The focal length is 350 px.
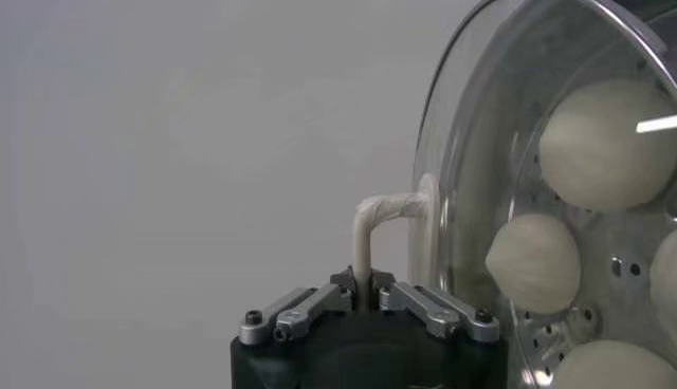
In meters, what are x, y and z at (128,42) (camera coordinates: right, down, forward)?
(-0.278, -0.201, 0.453)

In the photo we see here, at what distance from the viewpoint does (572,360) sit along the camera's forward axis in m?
0.196

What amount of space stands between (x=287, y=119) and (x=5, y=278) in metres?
0.407

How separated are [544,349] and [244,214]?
1.175 ft

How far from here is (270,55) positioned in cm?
47.5

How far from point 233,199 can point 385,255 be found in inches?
8.69

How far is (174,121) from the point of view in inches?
17.90

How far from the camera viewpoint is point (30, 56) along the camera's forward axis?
0.443 metres

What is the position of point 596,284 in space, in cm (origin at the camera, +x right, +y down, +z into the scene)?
(16.2, 5.6, 21.9)

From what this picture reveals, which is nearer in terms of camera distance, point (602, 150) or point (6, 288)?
point (602, 150)

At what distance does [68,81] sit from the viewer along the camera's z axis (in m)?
0.443

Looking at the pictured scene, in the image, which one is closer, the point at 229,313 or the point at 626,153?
the point at 626,153

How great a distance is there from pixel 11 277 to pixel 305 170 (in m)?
0.394

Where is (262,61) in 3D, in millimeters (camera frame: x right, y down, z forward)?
(-106, -183, 474)

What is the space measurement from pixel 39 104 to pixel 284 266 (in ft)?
1.239

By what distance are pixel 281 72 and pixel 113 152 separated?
0.797 feet

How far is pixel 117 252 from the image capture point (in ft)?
1.454

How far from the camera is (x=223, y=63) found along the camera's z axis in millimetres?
467

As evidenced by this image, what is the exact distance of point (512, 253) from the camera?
0.250 m

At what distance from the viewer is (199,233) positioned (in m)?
0.454
